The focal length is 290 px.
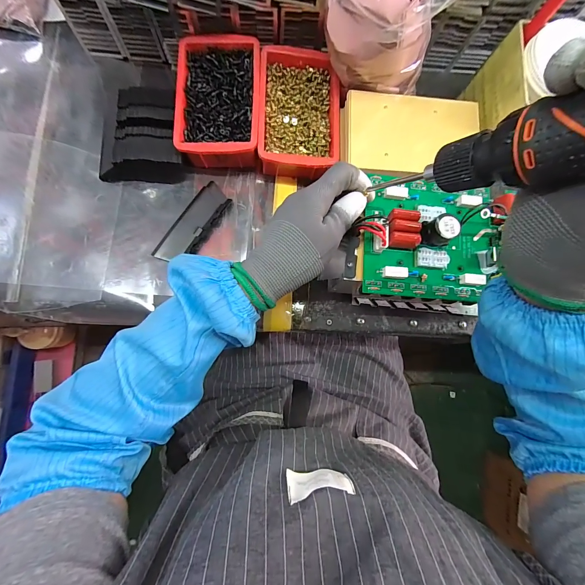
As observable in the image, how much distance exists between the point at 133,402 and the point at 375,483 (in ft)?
0.676

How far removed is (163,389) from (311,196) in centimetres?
21.5

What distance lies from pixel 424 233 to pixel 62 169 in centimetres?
43.7

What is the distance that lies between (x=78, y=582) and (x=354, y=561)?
170 mm

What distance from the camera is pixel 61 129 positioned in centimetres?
36.8

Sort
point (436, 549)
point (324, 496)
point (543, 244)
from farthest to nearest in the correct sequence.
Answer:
point (324, 496), point (436, 549), point (543, 244)

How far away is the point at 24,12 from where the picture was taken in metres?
0.358

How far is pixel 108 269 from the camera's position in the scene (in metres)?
0.360

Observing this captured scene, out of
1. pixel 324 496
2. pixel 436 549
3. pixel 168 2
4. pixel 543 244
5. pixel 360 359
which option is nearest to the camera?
pixel 543 244

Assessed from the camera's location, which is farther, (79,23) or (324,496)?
(79,23)

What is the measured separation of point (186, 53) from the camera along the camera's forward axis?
34.7 cm

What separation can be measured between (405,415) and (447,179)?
1.469ft

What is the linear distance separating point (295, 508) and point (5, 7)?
630mm

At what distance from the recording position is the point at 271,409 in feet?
1.358

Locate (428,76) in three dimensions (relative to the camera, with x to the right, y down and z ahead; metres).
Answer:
(0.192, -0.307, 0.413)

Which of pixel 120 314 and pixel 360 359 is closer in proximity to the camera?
pixel 120 314

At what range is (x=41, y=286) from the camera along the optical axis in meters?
0.352

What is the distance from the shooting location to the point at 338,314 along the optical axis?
377 millimetres

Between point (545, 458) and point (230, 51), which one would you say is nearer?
point (545, 458)

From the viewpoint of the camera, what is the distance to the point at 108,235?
366mm

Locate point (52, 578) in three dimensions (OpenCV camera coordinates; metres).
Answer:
(-0.142, 0.169, 0.172)

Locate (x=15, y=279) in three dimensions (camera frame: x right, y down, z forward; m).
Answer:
(-0.334, -0.016, 0.351)

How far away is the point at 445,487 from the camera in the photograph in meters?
1.081
